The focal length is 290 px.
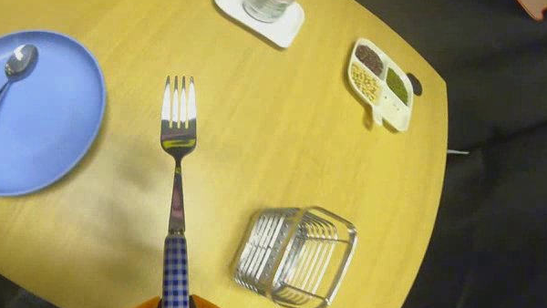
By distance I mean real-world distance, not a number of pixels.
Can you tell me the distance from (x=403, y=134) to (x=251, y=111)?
297mm

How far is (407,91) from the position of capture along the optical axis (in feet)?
1.694

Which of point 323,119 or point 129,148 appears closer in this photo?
point 129,148

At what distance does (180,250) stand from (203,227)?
16.8 cm

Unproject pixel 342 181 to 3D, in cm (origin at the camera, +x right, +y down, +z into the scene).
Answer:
(9.5, 4.0, 38.8)

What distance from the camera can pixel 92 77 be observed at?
0.810 feet

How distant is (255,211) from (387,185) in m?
0.229

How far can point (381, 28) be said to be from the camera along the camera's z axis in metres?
0.551

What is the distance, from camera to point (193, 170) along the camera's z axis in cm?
29.9

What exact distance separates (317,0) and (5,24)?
51.2 cm

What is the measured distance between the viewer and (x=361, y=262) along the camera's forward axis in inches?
14.70

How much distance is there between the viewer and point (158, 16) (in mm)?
323

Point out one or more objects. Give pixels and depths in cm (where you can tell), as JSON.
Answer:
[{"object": "divided snack dish", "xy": [380, 83], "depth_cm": 47.1}, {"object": "blue plate", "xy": [18, 112], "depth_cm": 21.5}, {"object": "wire cutlery holder", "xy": [296, 259]}, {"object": "fork", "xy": [177, 144], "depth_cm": 15.7}, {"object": "wooden table", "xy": [244, 117], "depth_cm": 34.3}]

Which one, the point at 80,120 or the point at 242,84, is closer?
the point at 80,120

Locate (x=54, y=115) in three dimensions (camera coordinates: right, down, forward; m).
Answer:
(-0.216, -0.051, 0.234)

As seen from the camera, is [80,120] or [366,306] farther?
[366,306]

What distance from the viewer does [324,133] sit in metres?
0.393

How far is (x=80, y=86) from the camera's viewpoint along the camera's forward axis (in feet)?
0.811
